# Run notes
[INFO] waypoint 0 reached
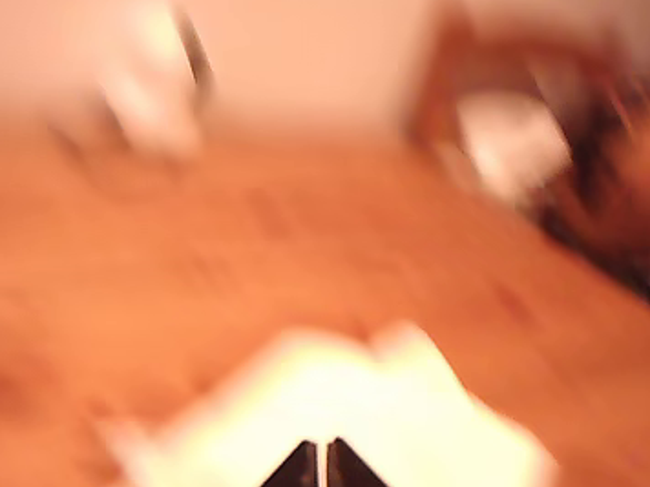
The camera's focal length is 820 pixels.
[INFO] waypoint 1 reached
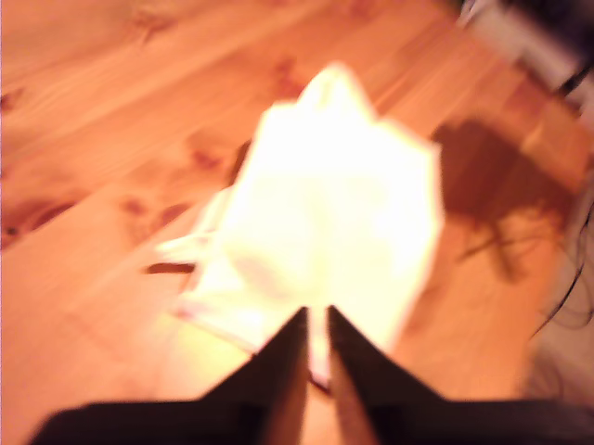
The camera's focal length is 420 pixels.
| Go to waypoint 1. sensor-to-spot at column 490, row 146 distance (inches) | 16.1 |
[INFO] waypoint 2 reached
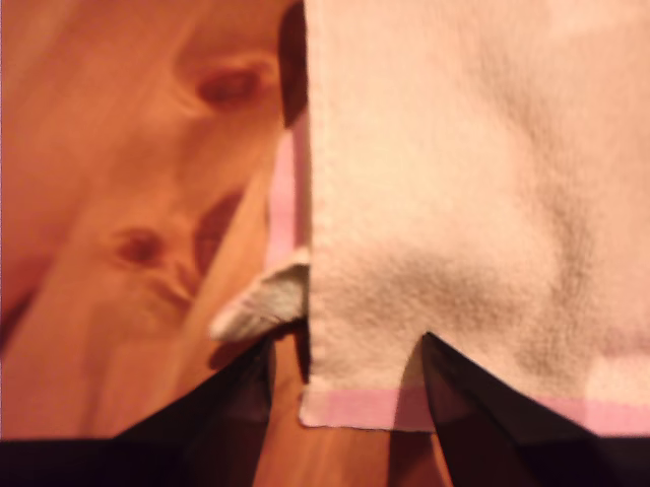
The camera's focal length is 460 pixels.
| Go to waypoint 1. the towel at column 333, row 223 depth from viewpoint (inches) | 11.9 |
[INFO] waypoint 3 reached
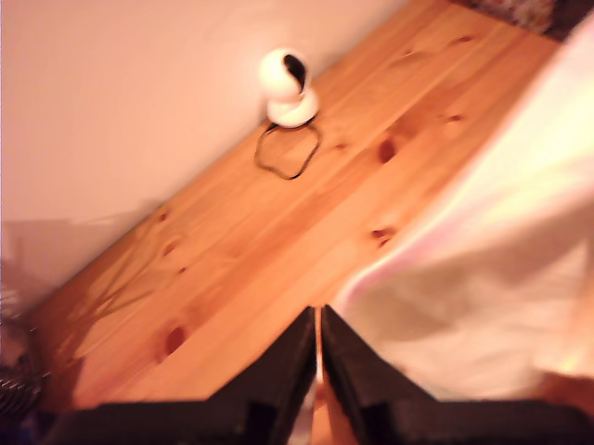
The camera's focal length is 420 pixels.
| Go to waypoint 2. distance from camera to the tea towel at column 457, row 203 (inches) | 5.2 |
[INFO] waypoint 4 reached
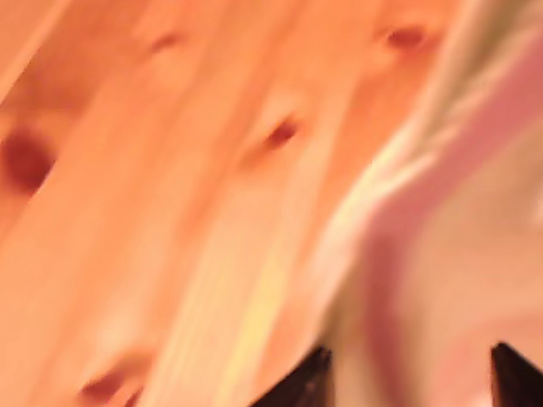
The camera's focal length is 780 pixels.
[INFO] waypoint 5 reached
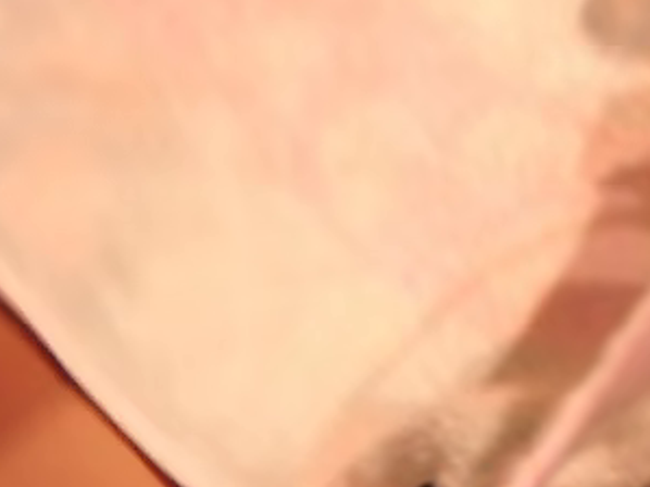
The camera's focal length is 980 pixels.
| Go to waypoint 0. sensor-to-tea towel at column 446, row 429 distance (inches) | 20.8 |
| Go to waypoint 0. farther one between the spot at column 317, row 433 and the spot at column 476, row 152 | spot at column 476, row 152 |
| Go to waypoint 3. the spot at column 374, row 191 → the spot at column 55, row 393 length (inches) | 21.1 |
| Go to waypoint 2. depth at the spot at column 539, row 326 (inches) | 5.3 |
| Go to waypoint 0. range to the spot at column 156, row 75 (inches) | 31.3 |
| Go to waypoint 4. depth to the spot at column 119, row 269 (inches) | 16.0 |
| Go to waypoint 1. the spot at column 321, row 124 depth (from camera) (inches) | 13.4 |
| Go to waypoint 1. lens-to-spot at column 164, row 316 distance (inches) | 9.2 |
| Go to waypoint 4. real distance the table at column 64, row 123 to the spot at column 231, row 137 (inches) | 3.7 |
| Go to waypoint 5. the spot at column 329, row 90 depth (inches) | 11.8 |
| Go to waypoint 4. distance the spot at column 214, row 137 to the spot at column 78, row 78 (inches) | 3.7 |
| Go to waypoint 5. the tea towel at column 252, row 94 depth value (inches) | 11.7 |
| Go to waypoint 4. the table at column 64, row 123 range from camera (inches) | 18.3 |
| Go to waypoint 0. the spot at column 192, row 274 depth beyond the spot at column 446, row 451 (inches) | 4.3 |
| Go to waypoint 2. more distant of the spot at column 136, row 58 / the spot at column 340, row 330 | spot at column 136, row 58 |
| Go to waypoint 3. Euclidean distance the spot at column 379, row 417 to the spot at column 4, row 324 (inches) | 29.6 |
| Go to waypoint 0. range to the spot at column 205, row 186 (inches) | 30.2 |
